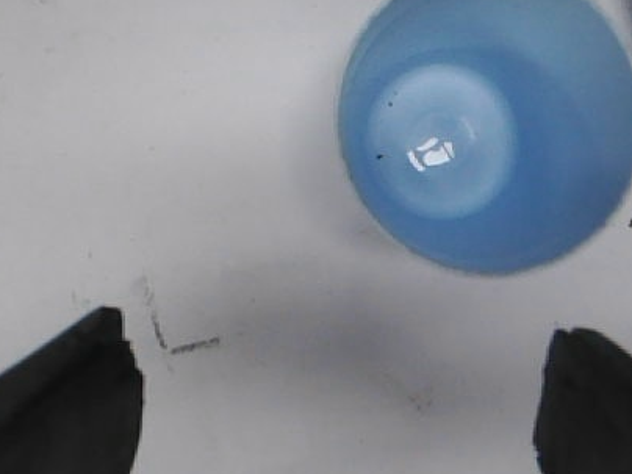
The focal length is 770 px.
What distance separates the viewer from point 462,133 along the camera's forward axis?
264 millimetres

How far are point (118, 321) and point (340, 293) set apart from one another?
0.159 m

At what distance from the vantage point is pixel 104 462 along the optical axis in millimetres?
106

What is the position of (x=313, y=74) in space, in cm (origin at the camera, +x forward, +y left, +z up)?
(26.4, 0.1, 5.6)

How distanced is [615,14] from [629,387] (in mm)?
207

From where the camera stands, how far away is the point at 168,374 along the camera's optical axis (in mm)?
267

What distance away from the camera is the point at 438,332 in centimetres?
26.6

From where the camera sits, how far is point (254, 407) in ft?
0.877

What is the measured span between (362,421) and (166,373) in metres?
0.069

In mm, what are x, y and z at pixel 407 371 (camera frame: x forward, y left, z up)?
(267, -32, -46)

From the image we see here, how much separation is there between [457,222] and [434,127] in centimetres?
3.4

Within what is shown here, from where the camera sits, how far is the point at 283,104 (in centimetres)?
26.4

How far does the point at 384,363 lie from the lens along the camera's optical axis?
0.267 m

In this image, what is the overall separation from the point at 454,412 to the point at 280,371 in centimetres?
6.2

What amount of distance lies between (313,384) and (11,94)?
0.142m

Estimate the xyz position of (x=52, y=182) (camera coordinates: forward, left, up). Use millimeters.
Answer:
(265, 89, 19)

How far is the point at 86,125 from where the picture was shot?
10.41 inches

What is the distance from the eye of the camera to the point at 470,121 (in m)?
0.264
